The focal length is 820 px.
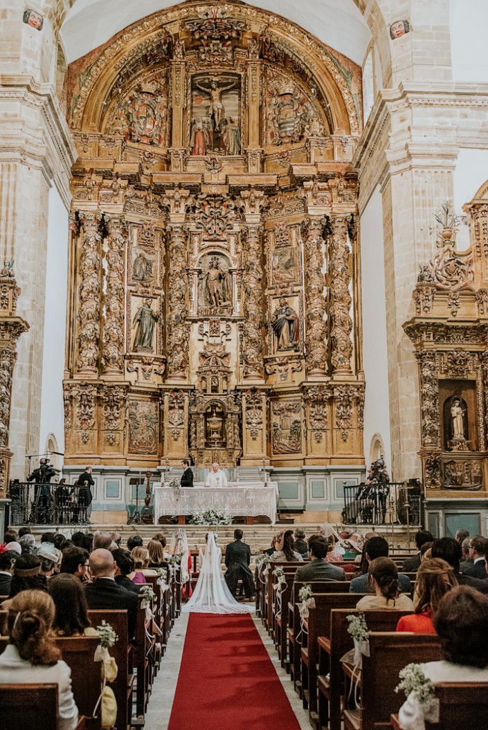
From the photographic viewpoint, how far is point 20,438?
1806 centimetres

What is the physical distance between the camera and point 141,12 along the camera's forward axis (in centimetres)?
2456

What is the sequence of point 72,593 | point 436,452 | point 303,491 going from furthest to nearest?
point 303,491 → point 436,452 → point 72,593

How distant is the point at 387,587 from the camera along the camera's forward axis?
19.1ft

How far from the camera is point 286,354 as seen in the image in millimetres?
24297

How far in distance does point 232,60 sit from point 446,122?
9342mm

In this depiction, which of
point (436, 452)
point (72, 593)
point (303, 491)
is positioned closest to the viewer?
point (72, 593)

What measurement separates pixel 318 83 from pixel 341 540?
16.7m

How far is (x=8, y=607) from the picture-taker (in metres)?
4.14

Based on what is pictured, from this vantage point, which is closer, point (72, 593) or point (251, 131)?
point (72, 593)

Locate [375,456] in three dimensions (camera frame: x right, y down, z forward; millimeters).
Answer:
(3494, 2437, 21781)

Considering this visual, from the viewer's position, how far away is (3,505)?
16.4 metres

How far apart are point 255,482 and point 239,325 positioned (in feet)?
16.3

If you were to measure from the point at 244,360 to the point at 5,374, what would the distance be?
352 inches

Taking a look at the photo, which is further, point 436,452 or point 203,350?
point 203,350

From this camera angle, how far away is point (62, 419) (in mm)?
22656

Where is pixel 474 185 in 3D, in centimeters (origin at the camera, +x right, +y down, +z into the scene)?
(544, -424, 1934)

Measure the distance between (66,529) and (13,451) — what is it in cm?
211

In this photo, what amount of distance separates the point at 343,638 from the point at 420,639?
1.42 meters

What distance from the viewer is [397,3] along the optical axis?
2017cm

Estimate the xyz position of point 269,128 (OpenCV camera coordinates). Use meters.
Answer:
(0.81, -7.49, 25.97)

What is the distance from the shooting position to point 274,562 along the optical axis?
11.3m
